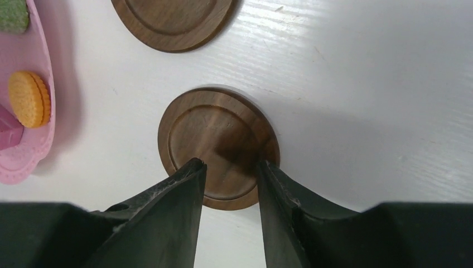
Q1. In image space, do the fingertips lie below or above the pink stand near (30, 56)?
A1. In the photo, the fingertips are below the pink stand near (30, 56).

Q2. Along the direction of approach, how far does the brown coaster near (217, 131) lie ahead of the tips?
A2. The brown coaster near (217, 131): 21 mm.

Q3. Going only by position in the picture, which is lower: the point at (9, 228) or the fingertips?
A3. In the picture, the point at (9, 228) appears lower than the fingertips.

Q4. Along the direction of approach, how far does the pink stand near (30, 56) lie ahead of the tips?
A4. The pink stand near (30, 56): 90 mm.

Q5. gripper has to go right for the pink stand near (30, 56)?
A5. nope

